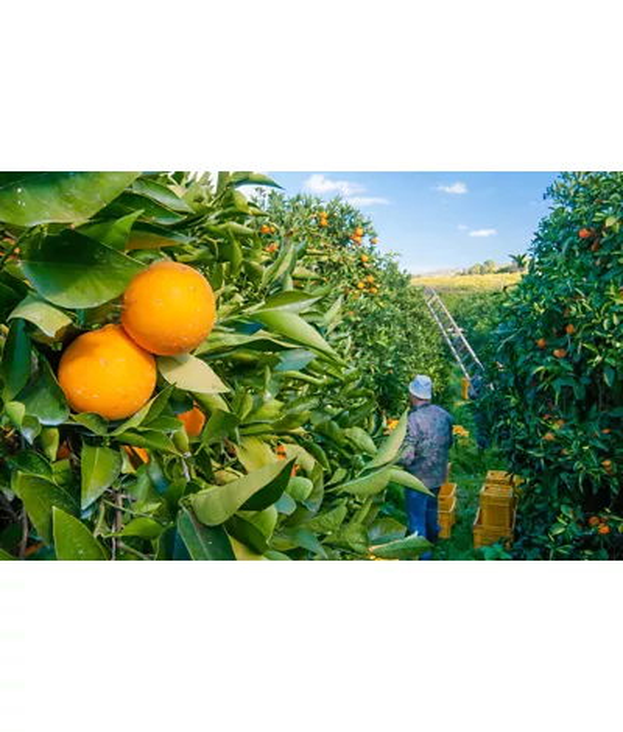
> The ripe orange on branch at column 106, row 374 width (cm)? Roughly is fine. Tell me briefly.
Somewhere near 8 cm.
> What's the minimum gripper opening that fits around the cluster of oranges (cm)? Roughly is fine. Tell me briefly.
I'd put it at 11 cm.
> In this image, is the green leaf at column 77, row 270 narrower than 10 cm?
Yes
